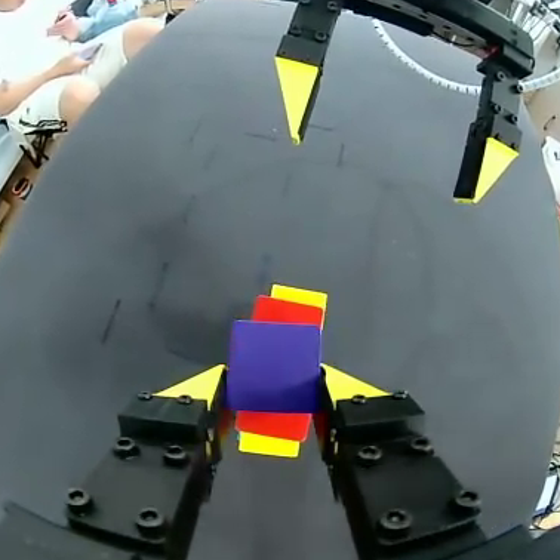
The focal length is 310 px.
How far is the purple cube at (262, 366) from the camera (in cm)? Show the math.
Actual size ≈ 3.1 cm
Opposite edges: (227, 365), (319, 368)
Size in pixels = √((319 − 227)² + (368 − 365)²) = 92 px
Depth = focal length × actual size ÷ size in pixels = 310 × 3.1 ÷ 92 = 10.4 cm
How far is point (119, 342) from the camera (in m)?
0.238
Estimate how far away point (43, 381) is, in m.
0.218
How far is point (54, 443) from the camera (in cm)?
19.5
